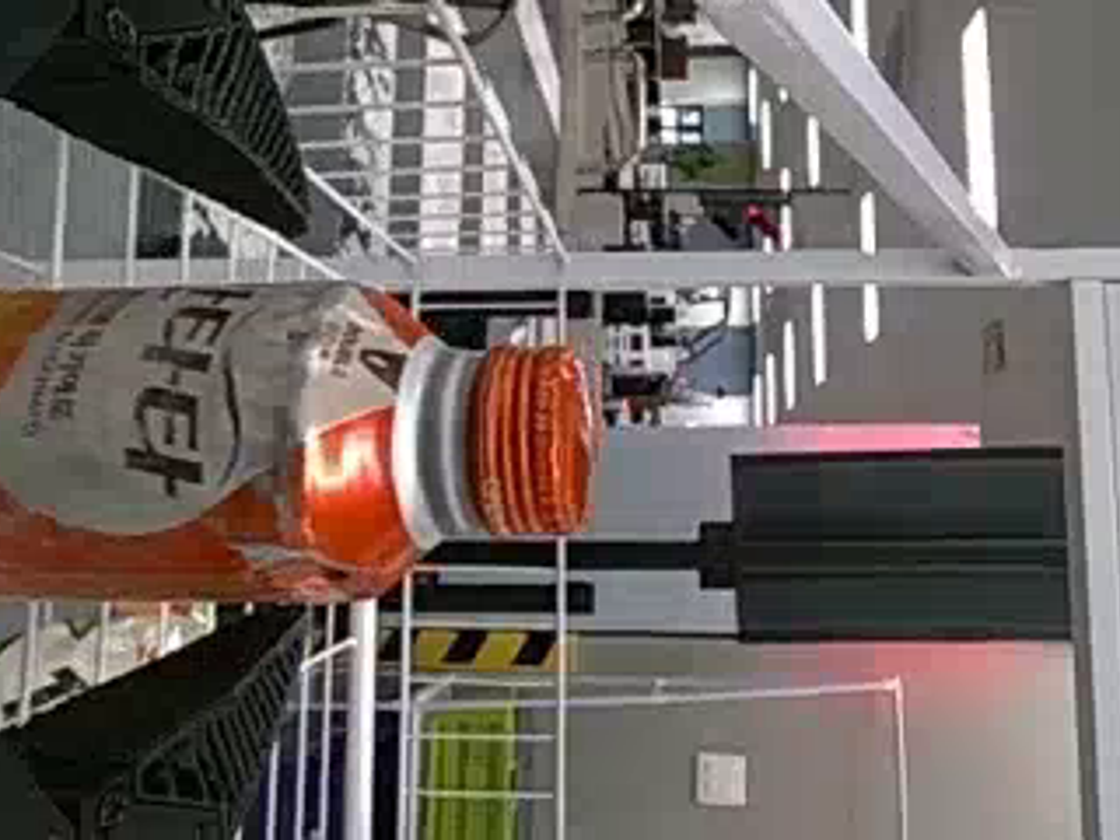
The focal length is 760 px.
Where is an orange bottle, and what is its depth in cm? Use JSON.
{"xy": [246, 442], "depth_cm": 12.5}
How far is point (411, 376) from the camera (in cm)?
13.8
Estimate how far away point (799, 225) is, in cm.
811.7
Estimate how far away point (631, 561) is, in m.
1.27
